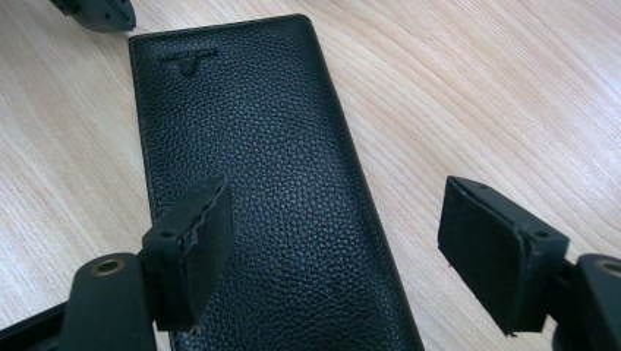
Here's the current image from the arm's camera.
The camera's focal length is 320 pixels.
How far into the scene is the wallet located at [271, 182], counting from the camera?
approx. 14.1cm
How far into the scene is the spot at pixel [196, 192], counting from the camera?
approx. 8.4cm
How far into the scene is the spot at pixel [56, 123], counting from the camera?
approx. 15.0cm
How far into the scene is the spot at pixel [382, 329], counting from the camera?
approx. 12.6cm
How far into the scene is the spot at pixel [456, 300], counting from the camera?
approx. 14.9cm
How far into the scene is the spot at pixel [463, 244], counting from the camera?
approx. 8.5cm
